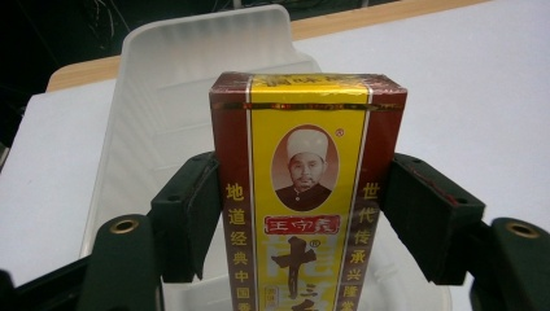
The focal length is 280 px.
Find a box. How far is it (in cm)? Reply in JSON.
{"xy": [306, 126], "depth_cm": 8.3}
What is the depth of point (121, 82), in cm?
16.8
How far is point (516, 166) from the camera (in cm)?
23.0
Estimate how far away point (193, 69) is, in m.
0.242
